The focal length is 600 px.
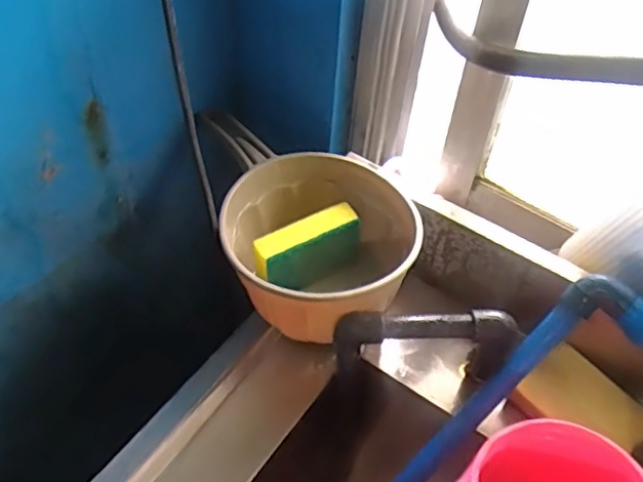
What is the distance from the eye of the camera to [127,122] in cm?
55.8

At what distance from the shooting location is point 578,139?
636mm

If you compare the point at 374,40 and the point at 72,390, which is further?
the point at 72,390

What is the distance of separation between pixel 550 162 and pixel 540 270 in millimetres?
168

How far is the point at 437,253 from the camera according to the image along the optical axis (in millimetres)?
595

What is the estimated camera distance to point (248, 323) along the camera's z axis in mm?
594

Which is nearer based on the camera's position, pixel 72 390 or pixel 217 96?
pixel 217 96

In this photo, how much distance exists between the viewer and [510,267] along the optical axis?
0.549 metres

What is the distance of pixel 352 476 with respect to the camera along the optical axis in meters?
0.811

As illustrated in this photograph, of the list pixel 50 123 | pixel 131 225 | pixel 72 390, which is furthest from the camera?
pixel 72 390

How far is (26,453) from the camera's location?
735mm

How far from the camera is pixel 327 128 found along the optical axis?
0.619 m

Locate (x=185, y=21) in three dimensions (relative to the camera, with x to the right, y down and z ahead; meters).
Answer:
(-0.129, -0.209, 0.564)

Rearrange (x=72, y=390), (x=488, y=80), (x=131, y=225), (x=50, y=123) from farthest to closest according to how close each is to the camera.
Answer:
(x=72, y=390)
(x=131, y=225)
(x=488, y=80)
(x=50, y=123)

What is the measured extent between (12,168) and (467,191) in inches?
18.46

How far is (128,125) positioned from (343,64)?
0.207 meters

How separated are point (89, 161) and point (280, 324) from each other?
8.93 inches

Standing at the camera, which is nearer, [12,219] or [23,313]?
[12,219]

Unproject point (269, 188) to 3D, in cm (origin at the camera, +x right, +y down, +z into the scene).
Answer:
(-5.0, -5.2, 58.8)

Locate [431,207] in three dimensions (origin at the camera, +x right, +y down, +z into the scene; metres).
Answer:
(0.108, -0.033, 0.584)

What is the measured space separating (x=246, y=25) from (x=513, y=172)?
1.098 feet

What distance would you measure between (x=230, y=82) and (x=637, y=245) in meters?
0.426

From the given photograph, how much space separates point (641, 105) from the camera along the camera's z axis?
0.599 m
